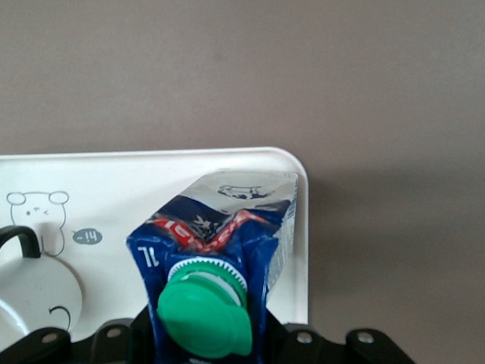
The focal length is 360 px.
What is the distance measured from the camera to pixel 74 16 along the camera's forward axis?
30.4 centimetres

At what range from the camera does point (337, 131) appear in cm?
31.2

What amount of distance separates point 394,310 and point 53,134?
358mm

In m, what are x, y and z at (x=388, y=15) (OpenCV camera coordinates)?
(0.123, -0.140, 0.296)

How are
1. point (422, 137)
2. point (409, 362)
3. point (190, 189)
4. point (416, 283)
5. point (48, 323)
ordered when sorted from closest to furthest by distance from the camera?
point (409, 362) → point (190, 189) → point (48, 323) → point (422, 137) → point (416, 283)

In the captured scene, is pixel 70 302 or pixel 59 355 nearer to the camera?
pixel 59 355

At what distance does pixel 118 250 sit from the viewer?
0.34 meters

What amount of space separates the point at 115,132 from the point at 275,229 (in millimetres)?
252

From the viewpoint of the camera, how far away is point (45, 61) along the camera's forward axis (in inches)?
12.23

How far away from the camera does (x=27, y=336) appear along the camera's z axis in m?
0.11

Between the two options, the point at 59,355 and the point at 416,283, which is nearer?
the point at 59,355

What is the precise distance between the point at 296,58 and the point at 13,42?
25.3 centimetres

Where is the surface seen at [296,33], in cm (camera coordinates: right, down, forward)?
(4.6, -12.7, 30.1)

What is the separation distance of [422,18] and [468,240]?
0.654 ft

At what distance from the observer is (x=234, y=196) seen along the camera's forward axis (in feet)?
0.55

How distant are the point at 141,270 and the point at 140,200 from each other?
0.22 m

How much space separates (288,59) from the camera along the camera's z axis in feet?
1.00

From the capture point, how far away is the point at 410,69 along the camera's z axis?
0.992 ft

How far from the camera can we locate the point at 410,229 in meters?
0.32

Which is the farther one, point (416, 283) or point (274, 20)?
point (416, 283)

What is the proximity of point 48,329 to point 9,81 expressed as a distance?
28.8 cm

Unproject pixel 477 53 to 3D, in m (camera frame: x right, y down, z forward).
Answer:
(0.197, -0.109, 0.299)

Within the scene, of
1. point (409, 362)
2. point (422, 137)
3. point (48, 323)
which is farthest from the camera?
point (422, 137)
